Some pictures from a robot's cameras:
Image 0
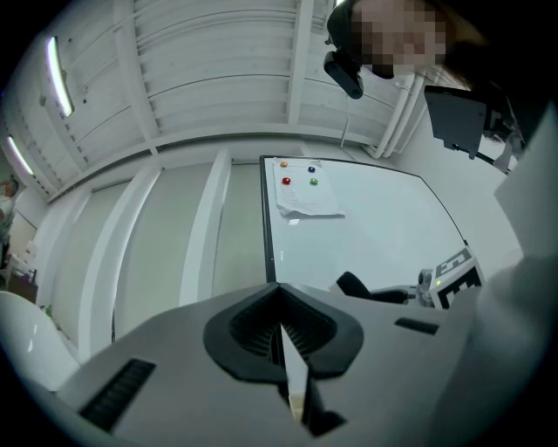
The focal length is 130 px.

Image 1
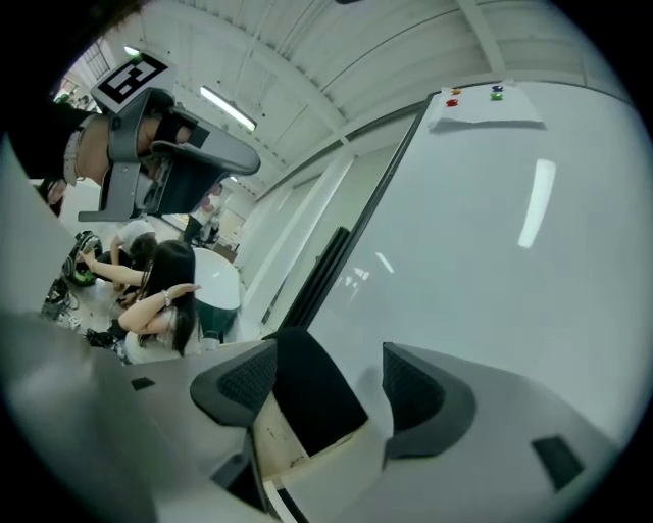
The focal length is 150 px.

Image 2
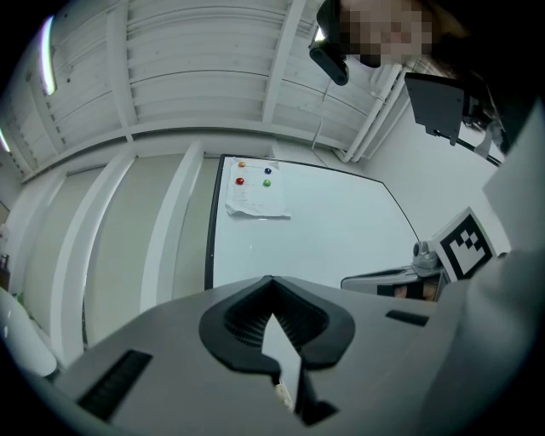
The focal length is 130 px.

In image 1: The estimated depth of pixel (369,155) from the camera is 55.7 inches.
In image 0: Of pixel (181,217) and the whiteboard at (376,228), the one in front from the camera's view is the whiteboard at (376,228).
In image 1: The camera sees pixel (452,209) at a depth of 4.7 inches.
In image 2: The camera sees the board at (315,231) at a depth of 16.2 inches.
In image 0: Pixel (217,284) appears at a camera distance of 26.4 inches.
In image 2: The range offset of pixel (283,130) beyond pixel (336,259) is 38.3 inches.
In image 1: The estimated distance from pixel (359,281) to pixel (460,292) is 3.8 inches.
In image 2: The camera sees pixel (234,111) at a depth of 47.6 inches.
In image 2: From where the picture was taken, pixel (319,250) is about 14.7 inches away.
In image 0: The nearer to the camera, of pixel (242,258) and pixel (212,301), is pixel (212,301).
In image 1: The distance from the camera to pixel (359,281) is 6.5 inches.
